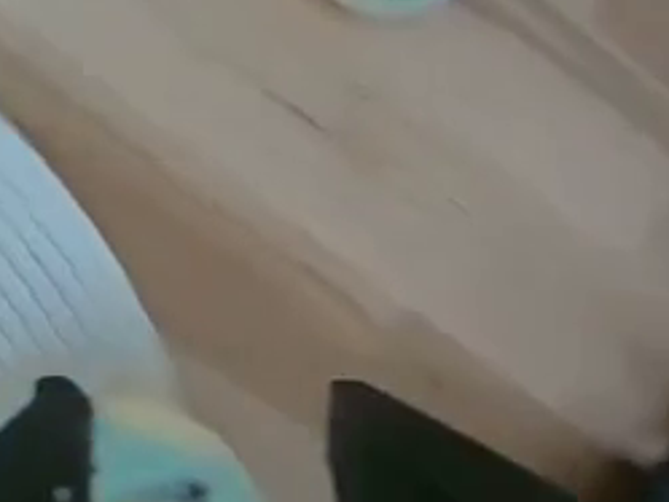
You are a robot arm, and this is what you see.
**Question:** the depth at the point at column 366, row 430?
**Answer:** 3.9 inches

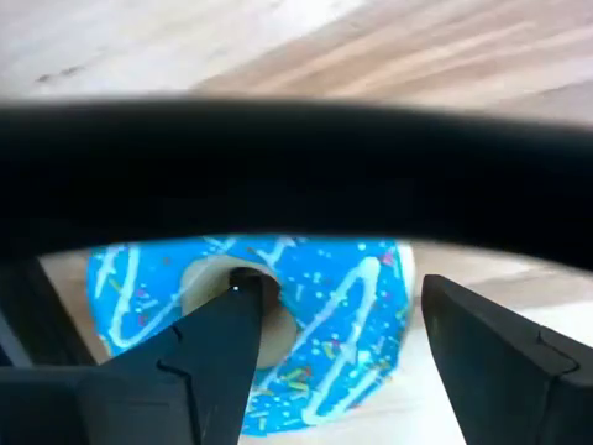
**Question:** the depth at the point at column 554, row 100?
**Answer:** 3.8 inches

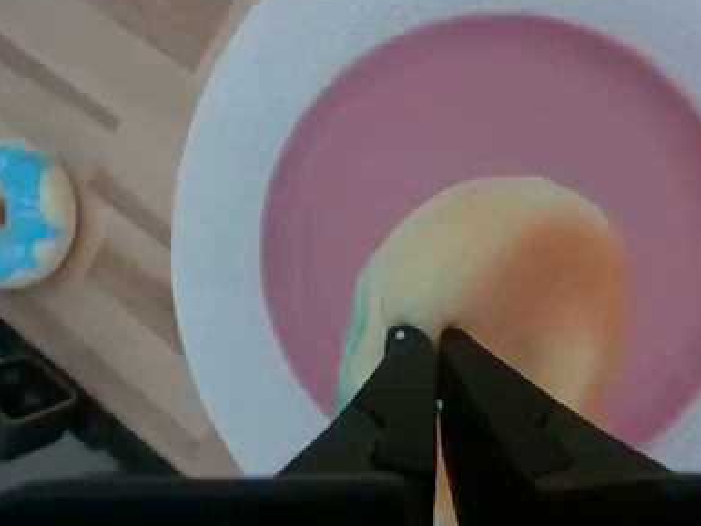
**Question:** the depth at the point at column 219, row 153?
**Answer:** 12.3 inches

